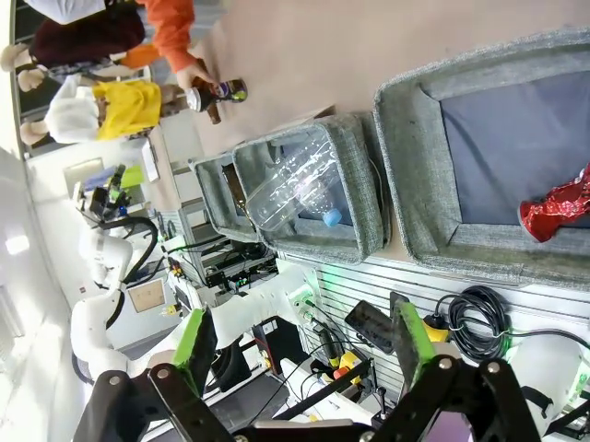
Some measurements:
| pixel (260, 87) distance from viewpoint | 68.5 centimeters |
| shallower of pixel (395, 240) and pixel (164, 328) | pixel (395, 240) |
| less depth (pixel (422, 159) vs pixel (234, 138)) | pixel (422, 159) |
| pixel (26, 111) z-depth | 427.2 centimeters |
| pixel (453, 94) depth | 34.6 centimeters |
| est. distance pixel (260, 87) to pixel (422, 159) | 43.0 centimeters |
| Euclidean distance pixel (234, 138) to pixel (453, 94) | 63.3 centimeters |
